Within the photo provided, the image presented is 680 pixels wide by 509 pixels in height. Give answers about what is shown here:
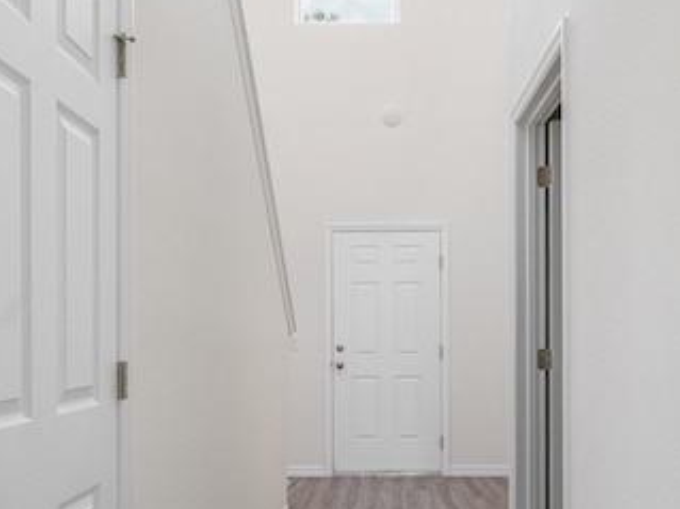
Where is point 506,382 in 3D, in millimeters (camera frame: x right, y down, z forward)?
(1280, 987, 5948)

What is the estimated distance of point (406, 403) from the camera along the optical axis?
6.03 m

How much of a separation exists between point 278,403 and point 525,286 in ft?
5.38

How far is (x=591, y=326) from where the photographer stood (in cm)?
197

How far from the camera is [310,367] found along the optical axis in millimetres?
6078

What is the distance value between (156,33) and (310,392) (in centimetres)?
423

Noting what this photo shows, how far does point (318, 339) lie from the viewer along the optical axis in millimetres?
6083

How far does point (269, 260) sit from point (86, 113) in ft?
7.19

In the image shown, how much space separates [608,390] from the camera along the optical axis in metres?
1.82

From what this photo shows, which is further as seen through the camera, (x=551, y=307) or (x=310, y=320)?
(x=310, y=320)

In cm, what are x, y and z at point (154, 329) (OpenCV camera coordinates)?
(-48, 20, 206)

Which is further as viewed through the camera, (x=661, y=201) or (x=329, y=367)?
(x=329, y=367)

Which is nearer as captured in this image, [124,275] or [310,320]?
[124,275]

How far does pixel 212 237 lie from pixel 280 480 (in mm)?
1947

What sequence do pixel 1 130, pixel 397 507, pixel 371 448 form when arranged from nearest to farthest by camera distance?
pixel 1 130
pixel 397 507
pixel 371 448

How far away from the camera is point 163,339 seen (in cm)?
213

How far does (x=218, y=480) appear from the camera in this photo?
2744mm

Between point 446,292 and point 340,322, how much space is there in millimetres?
862

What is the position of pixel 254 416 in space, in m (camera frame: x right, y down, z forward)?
(-0.38, 0.72, 3.45)

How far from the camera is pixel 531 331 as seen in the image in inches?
119

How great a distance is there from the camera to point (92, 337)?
65.6 inches

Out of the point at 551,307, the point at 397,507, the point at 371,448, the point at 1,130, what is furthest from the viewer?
the point at 371,448

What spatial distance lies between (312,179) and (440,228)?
107 centimetres
